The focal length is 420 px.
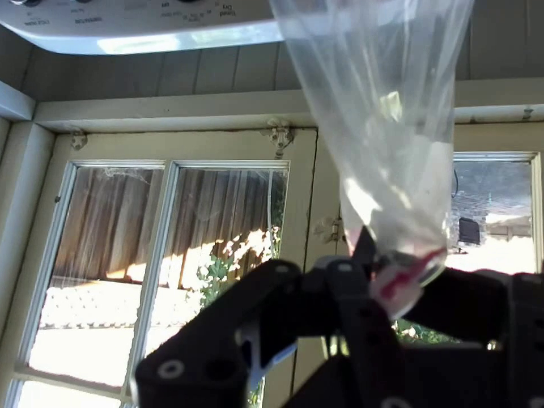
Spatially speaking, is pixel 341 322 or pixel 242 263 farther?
pixel 242 263

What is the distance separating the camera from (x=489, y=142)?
2.031 feet

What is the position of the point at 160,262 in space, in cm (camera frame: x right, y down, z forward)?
(-20.7, 10.9, 78.0)

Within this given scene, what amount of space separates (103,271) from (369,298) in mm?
804

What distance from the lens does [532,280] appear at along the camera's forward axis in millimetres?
116

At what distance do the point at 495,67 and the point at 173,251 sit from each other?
2.082 ft

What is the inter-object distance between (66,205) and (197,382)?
90.0 cm

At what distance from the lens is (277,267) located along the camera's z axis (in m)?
0.12

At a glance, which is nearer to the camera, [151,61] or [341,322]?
[341,322]

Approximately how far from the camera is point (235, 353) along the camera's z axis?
3.74 inches

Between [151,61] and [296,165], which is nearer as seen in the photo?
[296,165]

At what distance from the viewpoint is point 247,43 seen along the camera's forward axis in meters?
0.53

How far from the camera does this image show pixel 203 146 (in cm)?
79.2

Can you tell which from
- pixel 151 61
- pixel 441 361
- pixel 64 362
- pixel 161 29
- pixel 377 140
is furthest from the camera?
pixel 151 61

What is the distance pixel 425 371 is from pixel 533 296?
0.05m

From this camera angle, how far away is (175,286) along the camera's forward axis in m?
0.76

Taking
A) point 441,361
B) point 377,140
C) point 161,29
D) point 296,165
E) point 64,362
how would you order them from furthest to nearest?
point 64,362 > point 296,165 > point 161,29 > point 377,140 > point 441,361

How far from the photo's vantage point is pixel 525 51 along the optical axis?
24.87 inches

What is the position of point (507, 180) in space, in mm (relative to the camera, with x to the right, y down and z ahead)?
(358, -36, 618)

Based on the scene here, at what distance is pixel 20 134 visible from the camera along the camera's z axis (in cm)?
88.2

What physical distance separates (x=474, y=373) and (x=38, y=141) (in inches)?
38.50

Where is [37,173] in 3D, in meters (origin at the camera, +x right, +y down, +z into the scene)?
(-0.488, -0.064, 0.889)

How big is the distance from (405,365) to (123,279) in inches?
31.22
